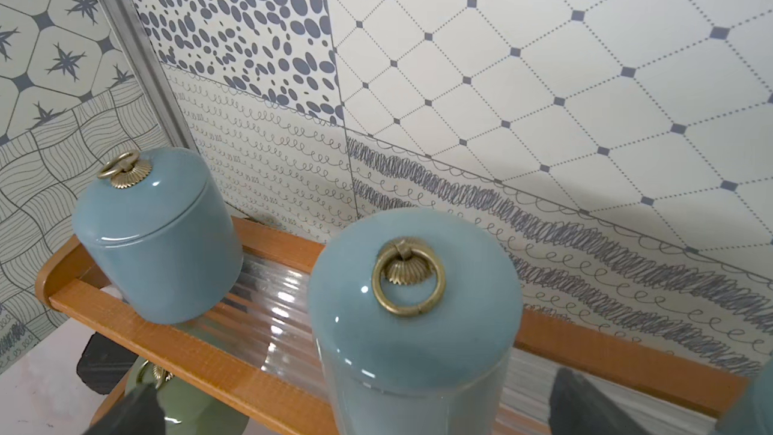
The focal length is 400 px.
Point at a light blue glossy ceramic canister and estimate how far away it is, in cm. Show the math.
Pixel: (414, 288)
Edge pixels: (311, 323), (505, 374)
Span in the image = sqrt((505 - 311)^2 + (374 - 323)^2) = 201 px
Physical span: about 6.6 cm
Depth = focal length * physical span / span in the image = 400 * 6.6 / 201 = 13.1 cm
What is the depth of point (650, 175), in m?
0.269
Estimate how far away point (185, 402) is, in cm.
27.3
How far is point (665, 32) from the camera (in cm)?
22.3
